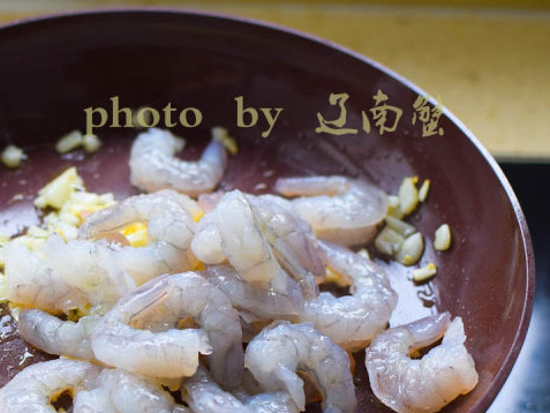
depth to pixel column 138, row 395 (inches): 17.8
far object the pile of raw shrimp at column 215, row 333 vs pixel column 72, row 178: pixel column 72, row 178
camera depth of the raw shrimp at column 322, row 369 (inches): 18.6
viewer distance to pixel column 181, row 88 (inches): 24.2
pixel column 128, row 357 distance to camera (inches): 17.9
